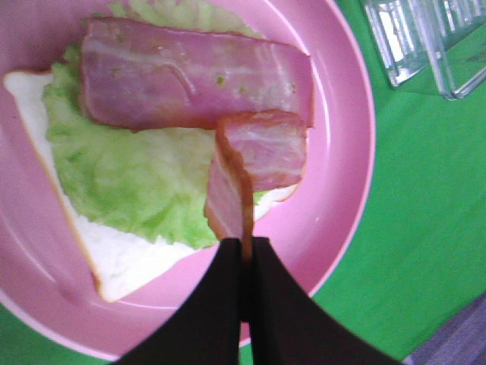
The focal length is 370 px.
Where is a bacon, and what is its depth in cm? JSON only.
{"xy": [150, 76], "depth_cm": 15.9}
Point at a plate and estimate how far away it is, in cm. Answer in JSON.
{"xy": [48, 289], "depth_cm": 16.7}
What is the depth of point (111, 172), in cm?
16.1
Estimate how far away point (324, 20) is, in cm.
20.3
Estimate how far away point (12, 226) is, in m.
0.16
